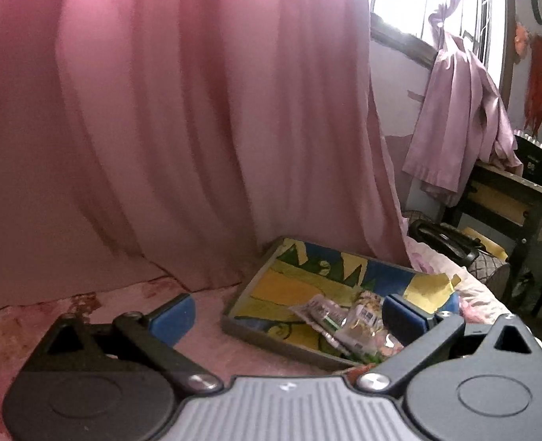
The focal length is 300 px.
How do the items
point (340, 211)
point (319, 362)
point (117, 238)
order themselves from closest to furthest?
point (319, 362) < point (117, 238) < point (340, 211)

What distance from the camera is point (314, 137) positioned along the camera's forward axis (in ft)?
1.728

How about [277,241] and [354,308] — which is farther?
[277,241]

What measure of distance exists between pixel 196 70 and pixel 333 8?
0.269 m

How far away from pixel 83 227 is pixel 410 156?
0.823 metres

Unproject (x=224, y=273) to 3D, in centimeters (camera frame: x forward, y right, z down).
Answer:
(53.0, -8.6, 9.7)

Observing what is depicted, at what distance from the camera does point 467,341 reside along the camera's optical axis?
72 millimetres

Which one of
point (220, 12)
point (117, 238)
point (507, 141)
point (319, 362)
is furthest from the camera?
point (507, 141)

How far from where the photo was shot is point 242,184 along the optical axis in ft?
1.746

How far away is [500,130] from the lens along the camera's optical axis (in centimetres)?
64.3

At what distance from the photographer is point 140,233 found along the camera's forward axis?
484 mm

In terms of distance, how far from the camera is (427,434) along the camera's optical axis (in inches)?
1.43

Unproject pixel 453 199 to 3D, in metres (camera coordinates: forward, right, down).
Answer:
(0.816, 0.588, -0.071)

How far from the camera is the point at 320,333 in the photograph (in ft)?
1.229

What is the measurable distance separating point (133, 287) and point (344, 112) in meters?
0.460

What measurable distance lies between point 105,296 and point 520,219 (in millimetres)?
1016

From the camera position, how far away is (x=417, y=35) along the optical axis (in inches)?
26.50

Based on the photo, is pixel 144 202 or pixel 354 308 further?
pixel 144 202

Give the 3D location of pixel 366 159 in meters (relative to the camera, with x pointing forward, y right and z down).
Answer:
(0.478, 0.163, -0.105)

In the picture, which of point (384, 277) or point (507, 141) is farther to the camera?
point (507, 141)

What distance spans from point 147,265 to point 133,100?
28.0 cm

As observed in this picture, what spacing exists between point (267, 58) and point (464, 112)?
0.619m

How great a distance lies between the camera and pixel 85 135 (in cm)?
38.4
